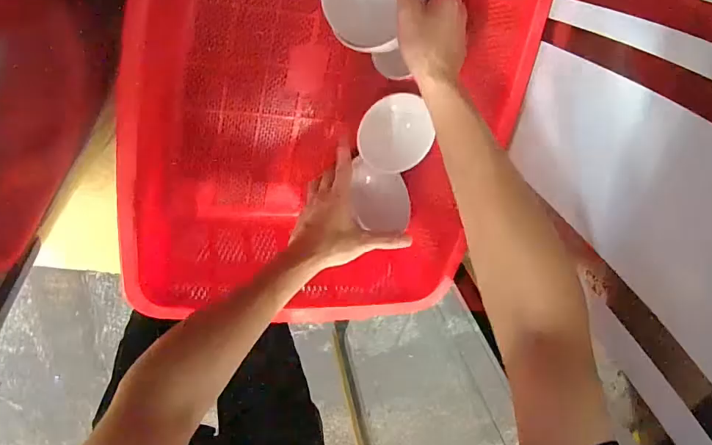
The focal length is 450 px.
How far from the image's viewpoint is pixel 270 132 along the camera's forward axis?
57.6cm

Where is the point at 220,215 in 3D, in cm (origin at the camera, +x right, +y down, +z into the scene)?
(-18.5, -0.8, 60.0)

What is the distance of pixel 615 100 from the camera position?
0.35m

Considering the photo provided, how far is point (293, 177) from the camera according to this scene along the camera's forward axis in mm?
618

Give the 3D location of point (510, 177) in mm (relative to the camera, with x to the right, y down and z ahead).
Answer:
(128, -35, 355)

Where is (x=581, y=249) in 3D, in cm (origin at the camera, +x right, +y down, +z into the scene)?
(21.8, 3.0, 39.8)

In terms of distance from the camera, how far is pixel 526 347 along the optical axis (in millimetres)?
313

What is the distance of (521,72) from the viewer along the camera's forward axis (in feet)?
1.53

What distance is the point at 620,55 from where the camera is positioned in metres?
0.35

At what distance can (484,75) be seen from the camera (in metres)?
0.49

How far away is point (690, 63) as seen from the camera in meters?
0.27

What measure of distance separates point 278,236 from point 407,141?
22.5 cm

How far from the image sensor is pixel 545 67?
1.505 feet
